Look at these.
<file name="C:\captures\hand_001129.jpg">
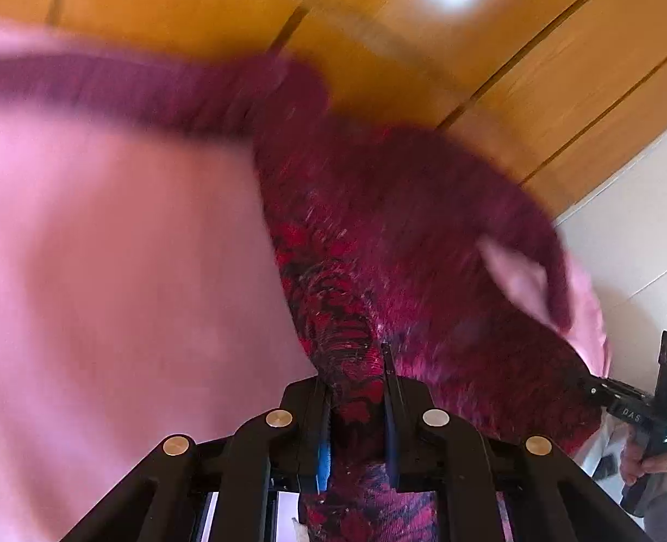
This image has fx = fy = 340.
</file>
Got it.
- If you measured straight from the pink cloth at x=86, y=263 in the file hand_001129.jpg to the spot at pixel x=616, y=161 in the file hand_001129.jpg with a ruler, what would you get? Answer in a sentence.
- I'd say 134.1 centimetres.
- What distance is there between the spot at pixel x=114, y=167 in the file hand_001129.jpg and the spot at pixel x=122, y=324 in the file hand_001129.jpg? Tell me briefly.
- Close to 12.3 centimetres.
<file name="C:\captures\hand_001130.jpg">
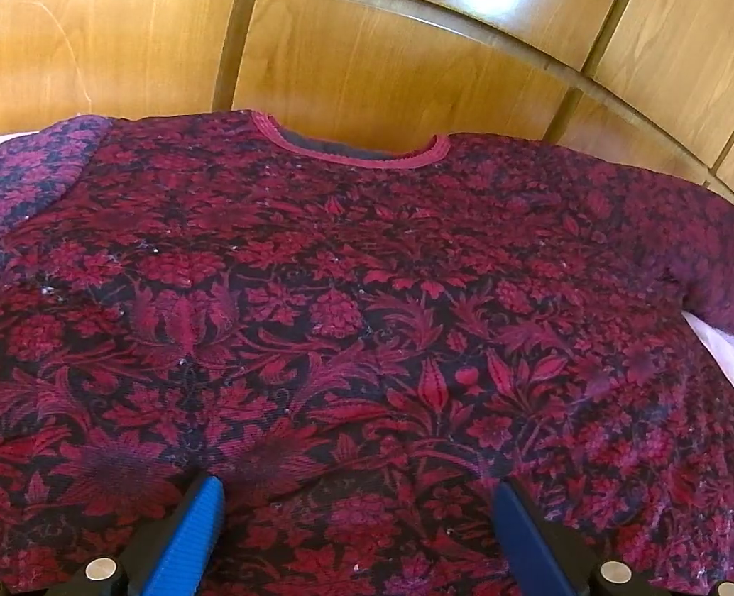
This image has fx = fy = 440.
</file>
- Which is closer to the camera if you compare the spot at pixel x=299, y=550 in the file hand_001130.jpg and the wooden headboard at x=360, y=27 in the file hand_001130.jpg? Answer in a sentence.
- The closer one is the spot at pixel x=299, y=550 in the file hand_001130.jpg.
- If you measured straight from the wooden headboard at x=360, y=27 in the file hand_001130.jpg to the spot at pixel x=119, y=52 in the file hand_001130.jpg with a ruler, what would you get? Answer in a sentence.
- They're about 22.4 centimetres apart.
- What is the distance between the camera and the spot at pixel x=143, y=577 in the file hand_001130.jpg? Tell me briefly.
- Roughly 5.9 centimetres from the viewpoint.
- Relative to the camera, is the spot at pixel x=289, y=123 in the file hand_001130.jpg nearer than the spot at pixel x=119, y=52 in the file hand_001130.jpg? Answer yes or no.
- no
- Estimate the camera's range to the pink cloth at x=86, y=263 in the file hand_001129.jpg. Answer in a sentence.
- The pink cloth at x=86, y=263 in the file hand_001129.jpg sits about 16.1 centimetres away.
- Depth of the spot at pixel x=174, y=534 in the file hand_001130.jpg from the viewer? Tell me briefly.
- About 7.3 centimetres from the camera.
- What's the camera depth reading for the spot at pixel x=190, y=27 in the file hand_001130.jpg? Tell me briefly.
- About 32.3 centimetres.
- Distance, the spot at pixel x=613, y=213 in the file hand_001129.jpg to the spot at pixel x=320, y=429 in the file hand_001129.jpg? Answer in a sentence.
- They're about 141.3 centimetres apart.
